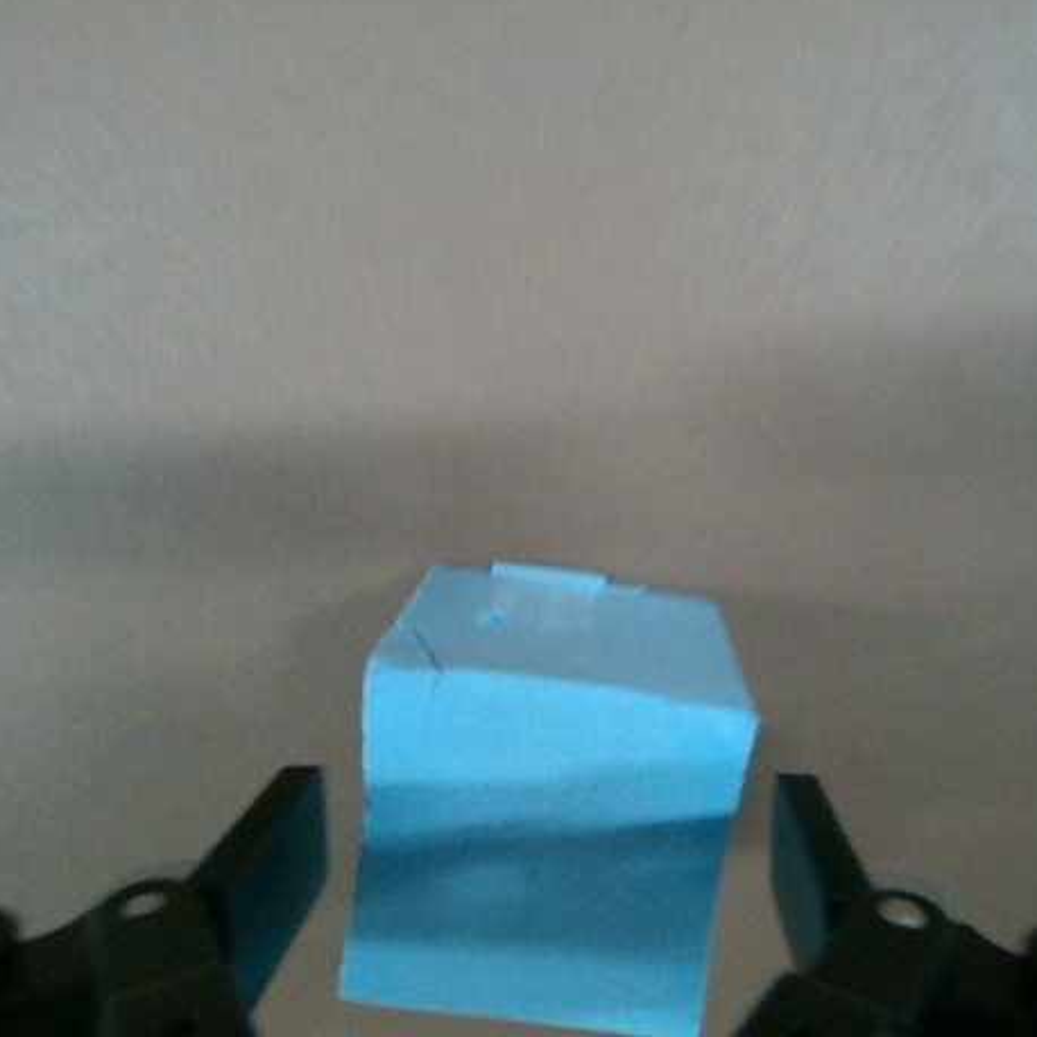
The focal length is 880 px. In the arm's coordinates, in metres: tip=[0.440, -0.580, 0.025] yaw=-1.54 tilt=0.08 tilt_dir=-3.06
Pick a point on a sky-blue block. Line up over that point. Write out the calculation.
Sky-blue block: at (549, 834)
Spot straight below the gripper: (549, 835)
Offset right in the image: about 0.002 m
Offset up in the image: about 0.015 m
Image right, in the arm's axes = (cos(yaw), sin(yaw)) = (cos(-1.54), sin(-1.54)) = (0.031, -1.000)
Image up, in the arm's axes = (-sin(yaw), cos(yaw)) = (1.000, 0.031)
Move = offset right * image right + offset up * image up = 0.002 * (0.031, -1.000) + 0.015 * (1.000, 0.031) = (0.015, -0.002) m
New position = tip + move = (0.440, -0.580) + (0.015, -0.002) = (0.455, -0.582) m
Distance to move = sqrt(0.015^2 + (-0.002)^2) = 0.015 m
Lined up before moving (within 0.02 m)? 0.015 < 0.02, so yes
